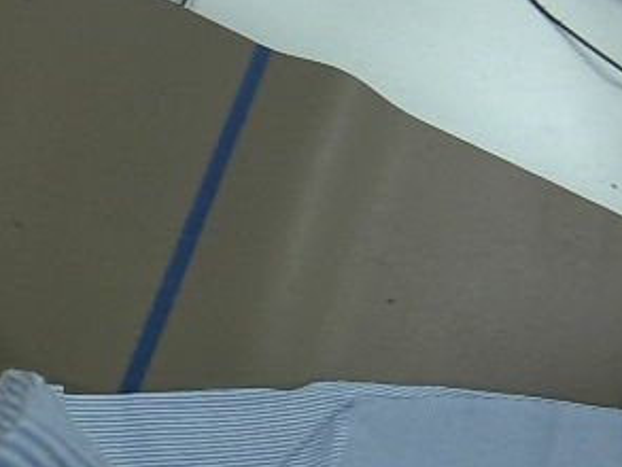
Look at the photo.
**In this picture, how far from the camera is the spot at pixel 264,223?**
54 centimetres

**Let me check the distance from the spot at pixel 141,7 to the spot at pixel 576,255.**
30 centimetres

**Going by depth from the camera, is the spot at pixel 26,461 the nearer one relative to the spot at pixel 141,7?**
yes

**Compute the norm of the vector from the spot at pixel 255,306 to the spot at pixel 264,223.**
5 centimetres

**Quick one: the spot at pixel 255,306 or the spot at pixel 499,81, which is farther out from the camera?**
the spot at pixel 499,81

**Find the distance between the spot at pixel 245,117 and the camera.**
56 centimetres

